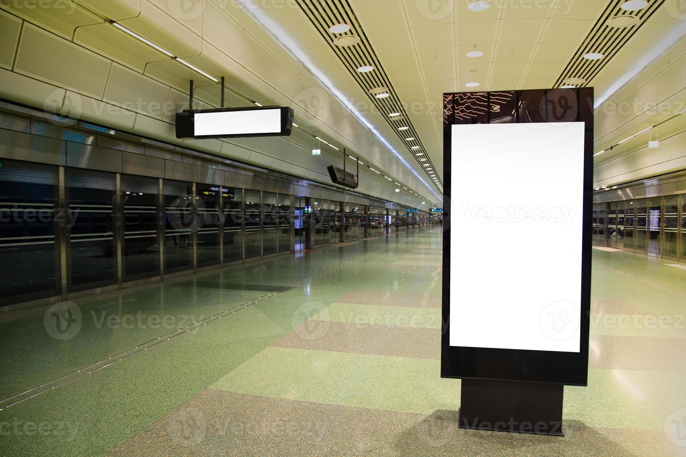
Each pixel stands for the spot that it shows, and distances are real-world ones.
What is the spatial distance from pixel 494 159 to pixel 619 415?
7.39ft

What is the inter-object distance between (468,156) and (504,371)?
157 cm

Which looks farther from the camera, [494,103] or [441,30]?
[441,30]

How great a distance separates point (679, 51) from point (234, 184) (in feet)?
35.3

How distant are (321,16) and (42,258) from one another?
10846 millimetres

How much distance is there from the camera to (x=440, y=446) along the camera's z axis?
102 inches

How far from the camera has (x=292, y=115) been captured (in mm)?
6227

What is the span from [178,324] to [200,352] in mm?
1267

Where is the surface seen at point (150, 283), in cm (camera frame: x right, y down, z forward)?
(-444, 127, 883)

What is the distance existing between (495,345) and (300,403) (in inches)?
63.9

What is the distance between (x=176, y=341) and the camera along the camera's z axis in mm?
4707

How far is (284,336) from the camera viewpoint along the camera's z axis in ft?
16.2

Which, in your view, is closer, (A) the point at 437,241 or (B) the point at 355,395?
(B) the point at 355,395

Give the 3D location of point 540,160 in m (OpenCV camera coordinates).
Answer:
(1.37, -0.47, 2.65)

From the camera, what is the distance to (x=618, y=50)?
7043mm

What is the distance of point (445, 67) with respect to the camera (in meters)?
7.98

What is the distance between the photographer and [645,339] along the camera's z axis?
16.0 feet

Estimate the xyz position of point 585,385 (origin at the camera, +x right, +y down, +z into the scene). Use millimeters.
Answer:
(1700, 1105, 2684)

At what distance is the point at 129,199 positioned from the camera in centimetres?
842

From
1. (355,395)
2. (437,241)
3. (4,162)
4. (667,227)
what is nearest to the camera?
(355,395)

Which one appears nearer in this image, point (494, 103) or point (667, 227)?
point (494, 103)

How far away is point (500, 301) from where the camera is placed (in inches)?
107

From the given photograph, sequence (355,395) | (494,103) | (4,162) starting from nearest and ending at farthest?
(494,103) → (355,395) → (4,162)
